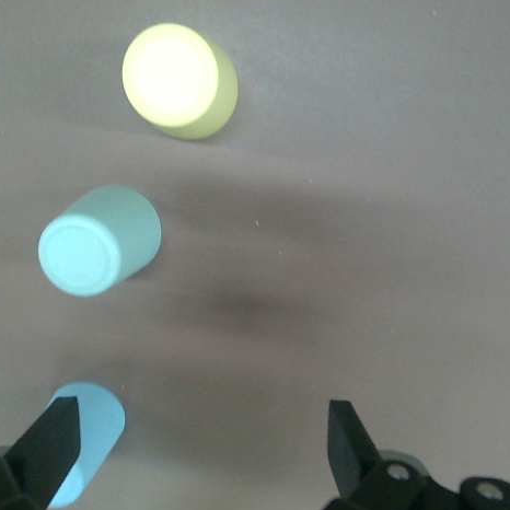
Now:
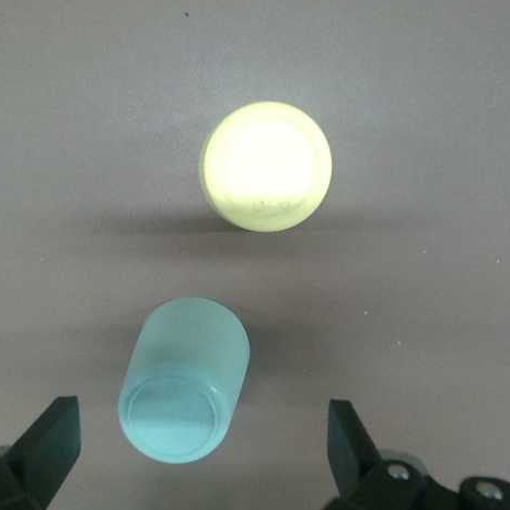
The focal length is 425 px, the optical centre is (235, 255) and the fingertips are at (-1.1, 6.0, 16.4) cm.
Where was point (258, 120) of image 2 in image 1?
[163, 37]
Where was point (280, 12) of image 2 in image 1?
out of view
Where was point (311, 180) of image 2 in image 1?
[200, 90]
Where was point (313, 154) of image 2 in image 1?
[203, 69]
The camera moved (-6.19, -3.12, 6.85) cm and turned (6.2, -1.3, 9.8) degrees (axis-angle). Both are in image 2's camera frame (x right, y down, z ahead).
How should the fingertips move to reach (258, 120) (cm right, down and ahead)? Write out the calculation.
Match in image 1: (163, 37)
Lens distortion: small
Corrected for the turn = (163, 37) rotated by (-6.2, 1.3, -9.8) degrees = (145, 106)
Disparity in x = 145 - 258 = -113 px
Pixels from centre = 145 - 235 = -90 px
Depth = (focal length * move right - pixels from centre * move ahead) / disparity = (425 * (-6.19) - (-90) * 6.85) / (-113) = (-2630.75 - (-616.5)) / (-113) = -2014.25 / (-113) = 17.8 cm
Right of the camera = (x - centre x) * depth / focal length = (258 - 235) * 17.8 / 425 = 1.0 cm
Down from the camera = (y - centre y) * depth / focal length = (120 - 255) * 17.8 / 425 = -5.7 cm
From the fingertips = (right, down, depth) - fingertips = (1.0, -5.7, 17.8) - (-1.1, 6.0, 16.4) = (2.1, -11.7, 1.4) cm
If I closed now, would that point be between the fingertips? no
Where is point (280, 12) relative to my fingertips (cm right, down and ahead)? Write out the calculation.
Match in image 1: out of view, so can't triangulate
Depth: about 24.7 cm
Right of the camera: about 2.6 cm
Down from the camera: about -14.3 cm
From the fingertips = (right, down, depth) - fingertips = (2.6, -14.3, 24.7) - (-1.1, 6.0, 16.4) = (3.7, -20.3, 8.3) cm
If I closed now, would that point be between the fingertips? no
